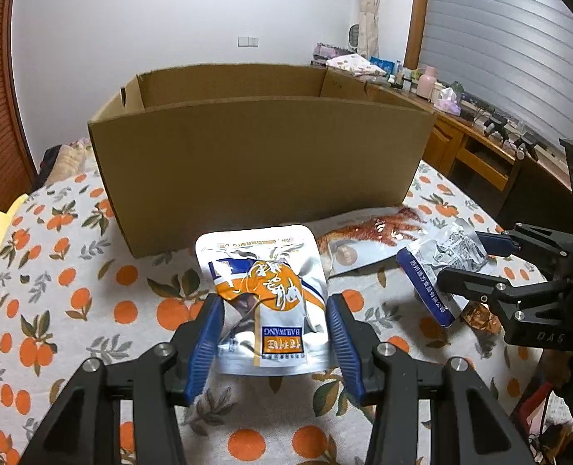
Between the spot at pixel (350, 353) and the spot at pixel (185, 267), the one closer to the camera is the spot at pixel (350, 353).
The image puts the spot at pixel (187, 337) at a depth of 83 mm.
From the camera's viewpoint, the farther of the spot at pixel (332, 56) and the spot at pixel (226, 261) is the spot at pixel (332, 56).
The depth of the spot at pixel (472, 186) is 1319 mm.
The distance between the lens and the spot at pixel (421, 414) is 122 mm.
